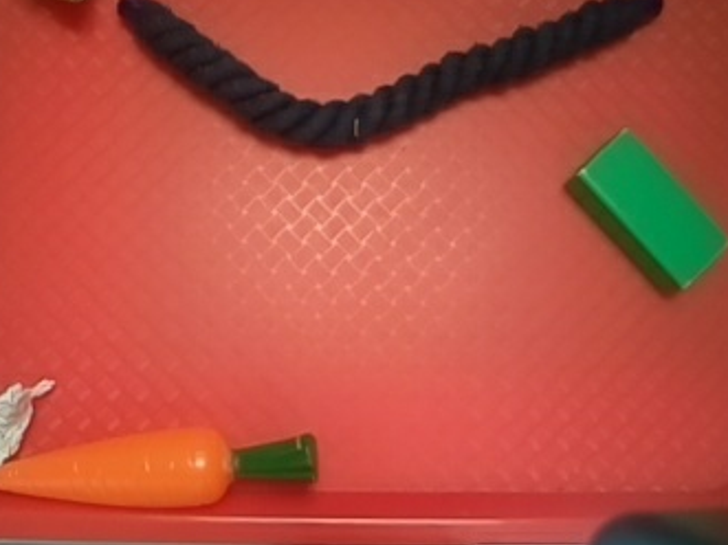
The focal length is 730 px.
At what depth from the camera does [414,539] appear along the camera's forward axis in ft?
0.858

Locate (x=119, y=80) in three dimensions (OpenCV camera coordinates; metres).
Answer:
(-0.096, -0.077, 0.291)

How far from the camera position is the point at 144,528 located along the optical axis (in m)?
0.254

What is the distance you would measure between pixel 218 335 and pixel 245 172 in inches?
2.54

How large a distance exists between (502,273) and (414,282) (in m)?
0.035

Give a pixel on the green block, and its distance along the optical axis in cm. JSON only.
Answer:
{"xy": [649, 207], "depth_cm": 28.6}

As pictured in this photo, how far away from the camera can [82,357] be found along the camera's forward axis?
271 mm

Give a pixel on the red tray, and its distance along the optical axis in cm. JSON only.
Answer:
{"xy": [313, 510], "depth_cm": 26.2}

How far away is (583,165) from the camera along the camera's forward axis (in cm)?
28.9

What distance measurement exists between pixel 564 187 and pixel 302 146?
0.105 meters

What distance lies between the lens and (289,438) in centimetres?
26.0

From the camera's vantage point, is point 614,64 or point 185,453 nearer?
point 185,453

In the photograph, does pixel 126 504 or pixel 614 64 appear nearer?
pixel 126 504

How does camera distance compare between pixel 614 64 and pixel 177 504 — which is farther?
pixel 614 64

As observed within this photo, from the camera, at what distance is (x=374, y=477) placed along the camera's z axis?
0.897ft

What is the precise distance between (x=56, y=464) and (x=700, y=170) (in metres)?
0.280

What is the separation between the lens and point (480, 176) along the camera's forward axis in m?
0.297

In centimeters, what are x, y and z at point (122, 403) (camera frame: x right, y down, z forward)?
(-9.2, 4.9, 26.9)

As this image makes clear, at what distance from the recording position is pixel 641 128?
0.307 meters
